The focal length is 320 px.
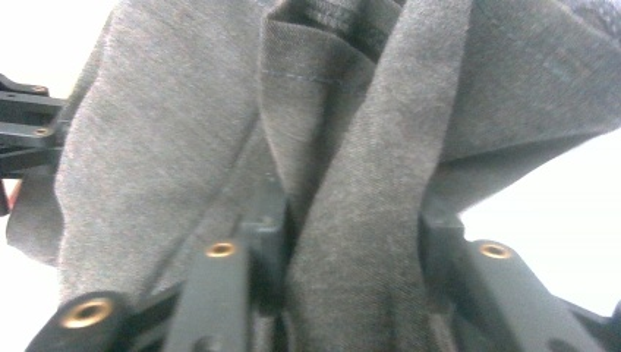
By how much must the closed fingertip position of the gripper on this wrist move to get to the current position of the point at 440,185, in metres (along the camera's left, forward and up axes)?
(-0.031, -0.015, 0.004)

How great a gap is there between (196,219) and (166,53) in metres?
0.062

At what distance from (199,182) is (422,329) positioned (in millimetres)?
85

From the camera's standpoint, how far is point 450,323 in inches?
2.69

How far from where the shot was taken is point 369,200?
0.238 ft

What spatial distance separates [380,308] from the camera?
0.069 meters

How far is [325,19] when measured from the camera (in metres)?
0.089

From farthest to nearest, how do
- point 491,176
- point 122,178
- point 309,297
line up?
point 122,178 → point 491,176 → point 309,297

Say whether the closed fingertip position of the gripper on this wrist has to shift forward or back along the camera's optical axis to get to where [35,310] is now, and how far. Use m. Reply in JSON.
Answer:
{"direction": "forward", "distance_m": 0.116}

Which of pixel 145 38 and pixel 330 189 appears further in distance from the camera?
pixel 145 38

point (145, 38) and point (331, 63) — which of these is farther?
point (145, 38)

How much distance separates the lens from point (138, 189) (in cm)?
11.5

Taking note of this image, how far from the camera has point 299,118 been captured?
0.089m

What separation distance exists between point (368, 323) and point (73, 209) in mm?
114

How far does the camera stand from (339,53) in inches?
3.50

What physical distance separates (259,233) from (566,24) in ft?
0.315

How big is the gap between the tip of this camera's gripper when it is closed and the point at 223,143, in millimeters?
44

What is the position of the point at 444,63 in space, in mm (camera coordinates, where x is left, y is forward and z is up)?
(-32, 74, 26)

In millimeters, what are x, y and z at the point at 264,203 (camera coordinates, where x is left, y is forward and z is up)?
(12, 85, -7)

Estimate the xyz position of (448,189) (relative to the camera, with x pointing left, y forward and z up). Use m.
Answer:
(-0.042, 0.097, -0.004)

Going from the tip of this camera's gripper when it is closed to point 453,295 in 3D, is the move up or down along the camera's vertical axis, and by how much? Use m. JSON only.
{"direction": "down", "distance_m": 0.019}

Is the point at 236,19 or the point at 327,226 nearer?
the point at 327,226

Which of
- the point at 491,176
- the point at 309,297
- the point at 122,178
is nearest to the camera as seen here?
the point at 309,297

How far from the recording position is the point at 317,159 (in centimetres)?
9.0

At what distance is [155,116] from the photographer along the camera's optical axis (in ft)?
0.381

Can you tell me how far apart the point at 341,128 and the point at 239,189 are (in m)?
0.044
